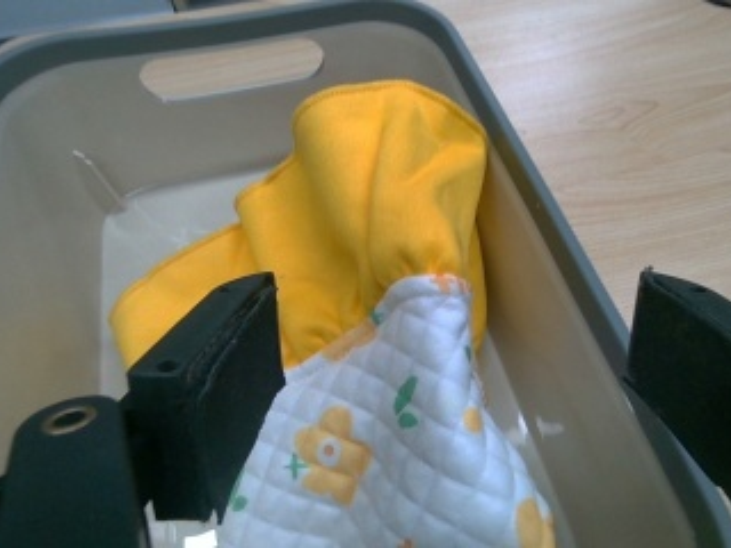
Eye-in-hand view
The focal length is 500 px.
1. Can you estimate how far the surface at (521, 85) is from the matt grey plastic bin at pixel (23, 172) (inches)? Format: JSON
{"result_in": 11.1}
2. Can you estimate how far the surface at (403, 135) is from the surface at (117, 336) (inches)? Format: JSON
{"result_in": 5.6}
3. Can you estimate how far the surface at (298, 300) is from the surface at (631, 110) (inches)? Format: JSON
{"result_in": 10.3}
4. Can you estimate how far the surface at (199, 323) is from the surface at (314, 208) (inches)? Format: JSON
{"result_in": 4.3}
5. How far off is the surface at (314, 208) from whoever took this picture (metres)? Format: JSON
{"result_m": 0.183}
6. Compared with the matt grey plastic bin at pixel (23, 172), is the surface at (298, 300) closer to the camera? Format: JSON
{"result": true}
